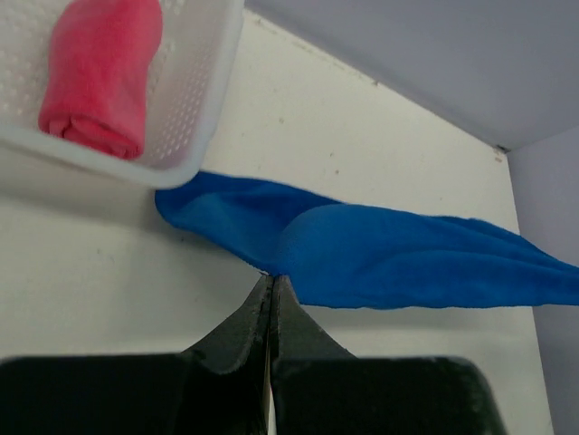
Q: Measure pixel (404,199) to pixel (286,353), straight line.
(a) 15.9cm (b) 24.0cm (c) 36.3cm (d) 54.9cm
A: d
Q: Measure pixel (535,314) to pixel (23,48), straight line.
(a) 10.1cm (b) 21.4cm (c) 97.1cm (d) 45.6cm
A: c
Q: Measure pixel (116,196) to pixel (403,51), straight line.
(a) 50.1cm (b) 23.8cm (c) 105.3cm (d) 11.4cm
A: a
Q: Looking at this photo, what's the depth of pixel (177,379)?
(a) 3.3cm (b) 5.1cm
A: a
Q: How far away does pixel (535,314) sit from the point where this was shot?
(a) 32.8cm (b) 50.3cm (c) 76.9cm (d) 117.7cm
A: c
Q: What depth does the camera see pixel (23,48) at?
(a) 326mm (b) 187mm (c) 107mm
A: a
